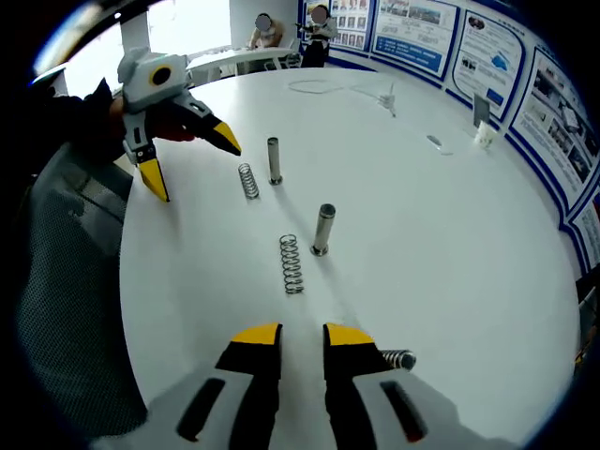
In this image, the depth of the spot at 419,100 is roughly 53.4 cm.
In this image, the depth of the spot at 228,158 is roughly 25.7 cm.
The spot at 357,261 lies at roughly 17.9 cm from the camera.
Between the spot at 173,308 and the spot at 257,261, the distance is 9.5 cm.
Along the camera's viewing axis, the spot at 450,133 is 39.1 cm out.
